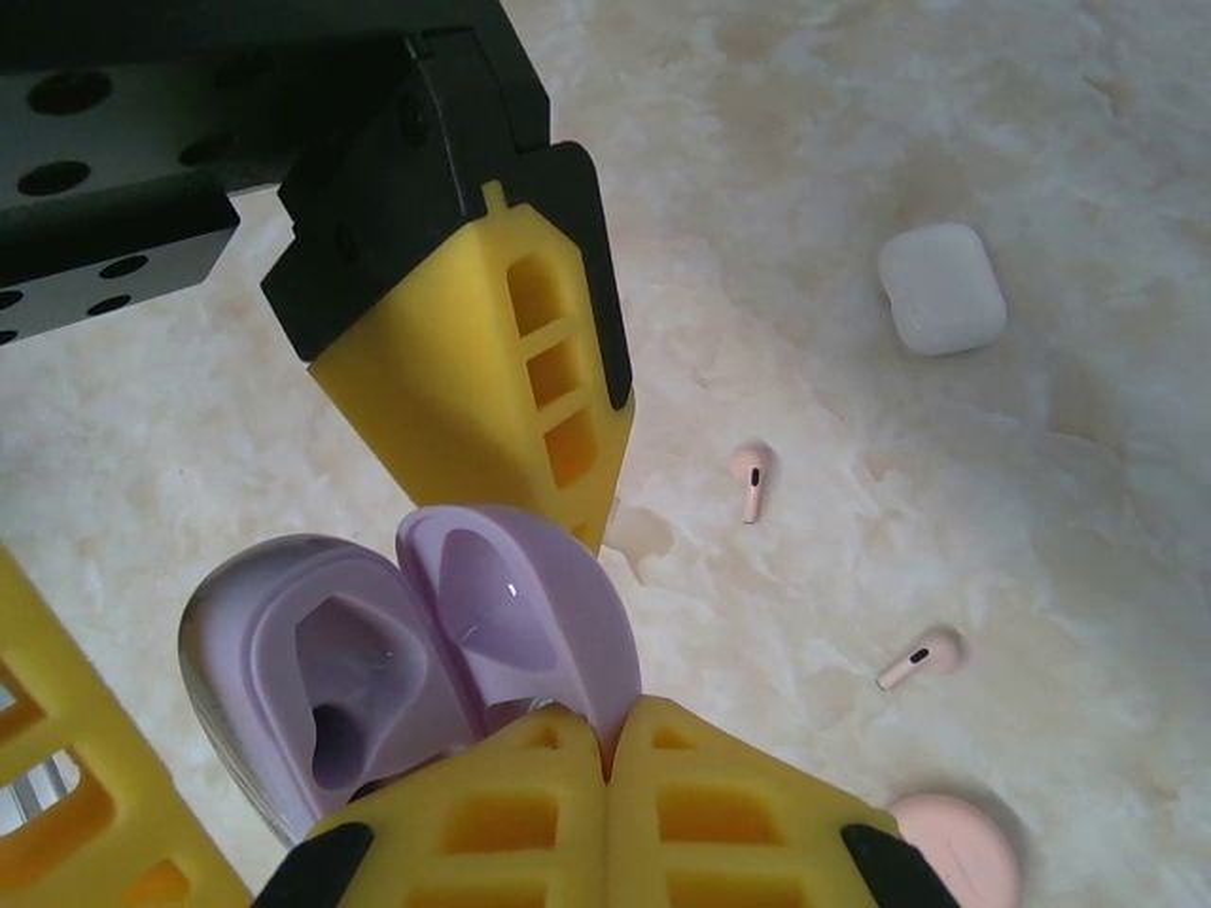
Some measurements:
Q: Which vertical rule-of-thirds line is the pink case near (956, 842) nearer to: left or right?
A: right
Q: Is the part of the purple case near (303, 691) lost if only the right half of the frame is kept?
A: yes
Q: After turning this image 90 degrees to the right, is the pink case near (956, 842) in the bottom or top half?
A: bottom
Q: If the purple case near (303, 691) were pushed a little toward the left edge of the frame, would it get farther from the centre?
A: yes
